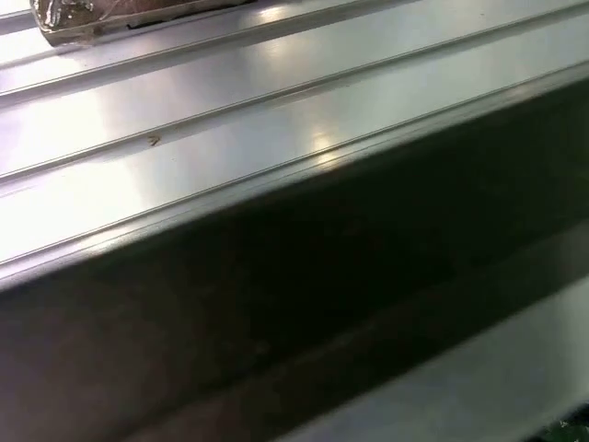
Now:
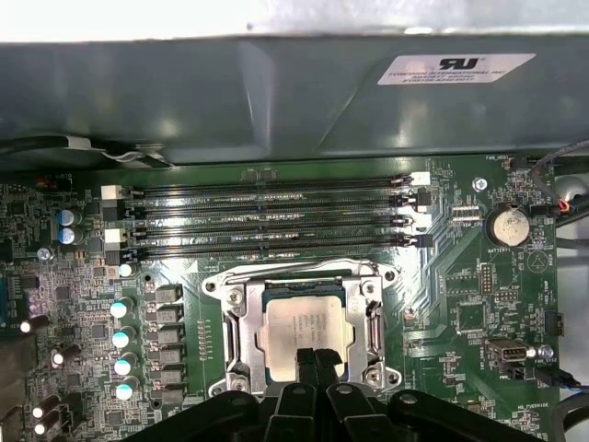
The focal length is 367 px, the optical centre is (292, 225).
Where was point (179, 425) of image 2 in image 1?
on the gripper
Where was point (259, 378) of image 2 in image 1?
out of view
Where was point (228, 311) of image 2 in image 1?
out of view
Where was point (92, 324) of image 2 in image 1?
out of view
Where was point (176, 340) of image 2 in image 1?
out of view
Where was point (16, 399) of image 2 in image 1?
out of view
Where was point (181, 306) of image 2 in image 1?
out of view
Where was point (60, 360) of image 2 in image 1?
out of view
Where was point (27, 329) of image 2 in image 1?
out of view
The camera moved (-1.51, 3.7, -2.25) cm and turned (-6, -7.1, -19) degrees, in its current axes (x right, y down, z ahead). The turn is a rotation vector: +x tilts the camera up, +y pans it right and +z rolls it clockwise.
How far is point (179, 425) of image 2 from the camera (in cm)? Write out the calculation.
In image 1: it moves with the camera, so can't triangulate
Depth by eye ≈ 9.0 cm
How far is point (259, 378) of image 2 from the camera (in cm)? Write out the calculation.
In image 1: out of view, so can't triangulate
Depth by eye ≈ 18.5 cm
